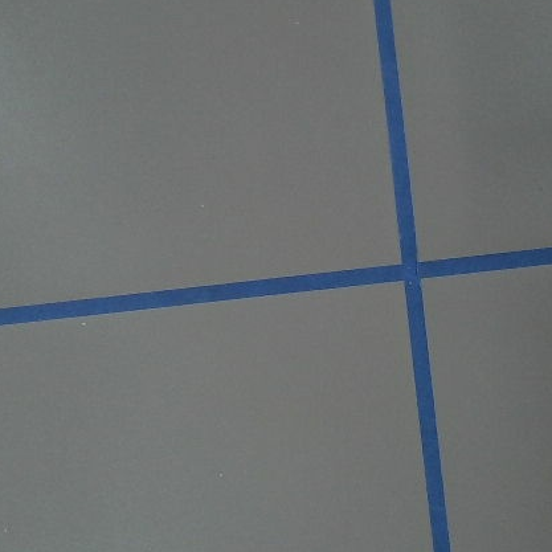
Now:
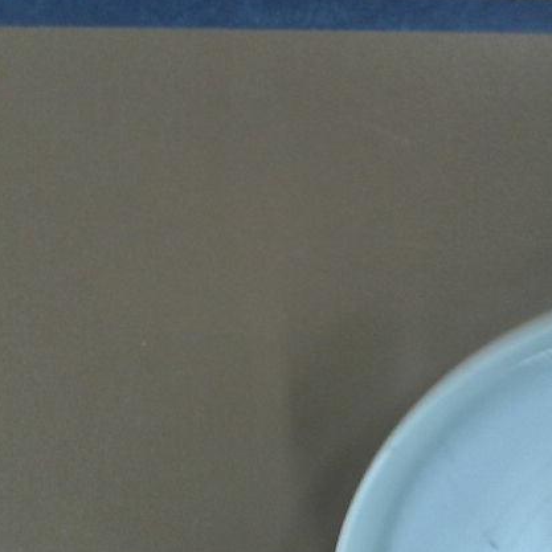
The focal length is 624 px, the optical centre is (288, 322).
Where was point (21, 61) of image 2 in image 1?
[484, 274]
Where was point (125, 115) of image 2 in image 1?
[531, 291]
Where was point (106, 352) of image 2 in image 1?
[534, 395]
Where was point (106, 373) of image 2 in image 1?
[535, 405]
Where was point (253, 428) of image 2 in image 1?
out of view
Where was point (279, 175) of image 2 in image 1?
out of view
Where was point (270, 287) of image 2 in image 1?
out of view
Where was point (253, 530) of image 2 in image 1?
out of view
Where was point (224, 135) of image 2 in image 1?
out of view
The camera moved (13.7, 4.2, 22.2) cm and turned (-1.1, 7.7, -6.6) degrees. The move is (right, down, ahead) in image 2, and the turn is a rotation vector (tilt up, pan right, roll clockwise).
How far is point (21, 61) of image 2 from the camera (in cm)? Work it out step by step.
Same point in image 1: (484, 274)
Lens distortion: small
Corrected for the turn = (484, 274) rotated by (1.1, -7.7, 6.6) degrees = (400, 281)
Parallax in x = 400 - 21 = 379 px
Pixels from centre = 400 - 288 = 112 px
Depth = (focal length * move right - pixels from centre * move ahead) / parallax = (624 * 13.7 - 112 * 22.2) / 379 = (8548.8 - 2486.4) / 379 = 6062.4 / 379 = 16.0 cm
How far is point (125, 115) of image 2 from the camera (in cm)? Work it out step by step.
Same point in image 1: (531, 291)
Lens distortion: small
Corrected for the turn = (531, 291) rotated by (1.1, -7.7, 6.6) degrees = (442, 303)
Parallax in x = 442 - 125 = 317 px
Pixels from centre = 442 - 288 = 154 px
Depth = (focal length * move right - pixels from centre * move ahead) / parallax = (624 * 13.7 - 154 * 22.2) / 317 = (8548.8 - 3418.8) / 317 = 5130 / 317 = 16.2 cm
